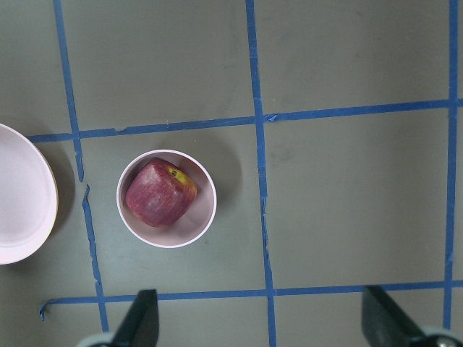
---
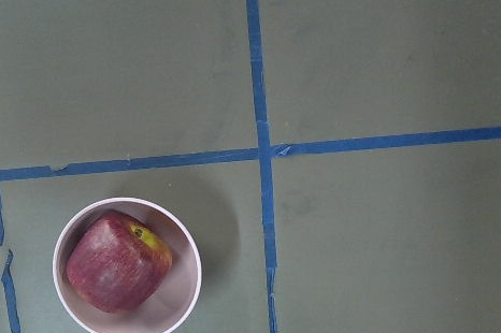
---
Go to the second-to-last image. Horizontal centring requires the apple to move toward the right.
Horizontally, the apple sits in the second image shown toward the left.
